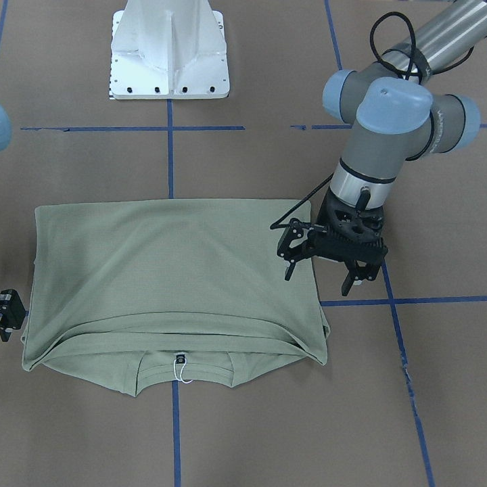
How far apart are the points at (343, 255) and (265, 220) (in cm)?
23.4
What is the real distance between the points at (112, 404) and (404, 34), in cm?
107.5
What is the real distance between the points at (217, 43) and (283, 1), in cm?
26.9
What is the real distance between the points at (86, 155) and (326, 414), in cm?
67.1
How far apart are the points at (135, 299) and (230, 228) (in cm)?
22.0
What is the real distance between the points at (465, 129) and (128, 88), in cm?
67.9
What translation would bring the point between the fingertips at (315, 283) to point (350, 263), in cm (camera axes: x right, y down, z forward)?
3.7, -3.4, -5.9
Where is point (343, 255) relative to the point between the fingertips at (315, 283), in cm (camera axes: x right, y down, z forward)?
2.5, -4.6, -6.8
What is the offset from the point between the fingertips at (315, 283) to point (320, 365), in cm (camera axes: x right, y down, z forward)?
2.1, 14.4, 5.3
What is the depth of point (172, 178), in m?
0.950
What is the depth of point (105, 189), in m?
0.931
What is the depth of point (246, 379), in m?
0.781
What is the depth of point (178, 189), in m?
0.934
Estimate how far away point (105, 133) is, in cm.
98.6
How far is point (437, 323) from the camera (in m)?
0.844
